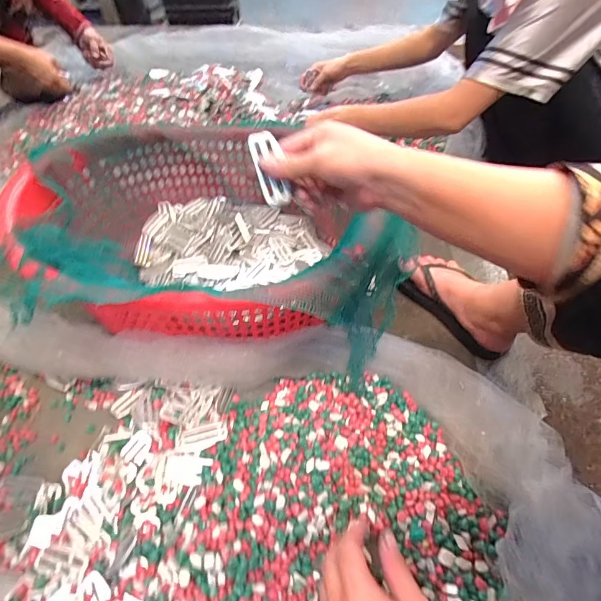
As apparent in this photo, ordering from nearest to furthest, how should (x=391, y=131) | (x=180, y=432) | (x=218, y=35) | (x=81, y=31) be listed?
1. (x=180, y=432)
2. (x=391, y=131)
3. (x=81, y=31)
4. (x=218, y=35)

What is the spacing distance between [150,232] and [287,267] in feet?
0.878

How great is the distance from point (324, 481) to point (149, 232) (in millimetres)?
515

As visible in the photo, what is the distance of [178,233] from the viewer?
0.700 meters

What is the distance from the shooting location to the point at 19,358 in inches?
19.98

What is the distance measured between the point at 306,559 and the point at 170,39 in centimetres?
141.8

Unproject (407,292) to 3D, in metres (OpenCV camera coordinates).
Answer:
(0.184, -0.014, 0.658)

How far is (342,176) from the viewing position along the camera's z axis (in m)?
0.317

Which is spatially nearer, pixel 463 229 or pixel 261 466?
pixel 463 229

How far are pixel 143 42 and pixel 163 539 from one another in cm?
135.2

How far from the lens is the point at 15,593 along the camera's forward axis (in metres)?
0.407

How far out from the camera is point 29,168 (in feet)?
1.749

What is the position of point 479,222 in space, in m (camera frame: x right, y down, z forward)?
(0.138, -0.060, 0.293)

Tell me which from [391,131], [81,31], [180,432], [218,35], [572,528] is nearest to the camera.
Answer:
[572,528]

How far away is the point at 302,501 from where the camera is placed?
0.456 m

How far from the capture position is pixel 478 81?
2.178ft

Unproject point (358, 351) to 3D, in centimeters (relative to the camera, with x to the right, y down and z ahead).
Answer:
(8.5, 7.5, 56.1)

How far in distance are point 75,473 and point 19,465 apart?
0.317 ft

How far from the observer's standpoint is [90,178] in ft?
2.099

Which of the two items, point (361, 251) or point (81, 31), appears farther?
point (81, 31)

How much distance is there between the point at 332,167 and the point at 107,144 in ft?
1.629

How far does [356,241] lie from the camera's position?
467mm
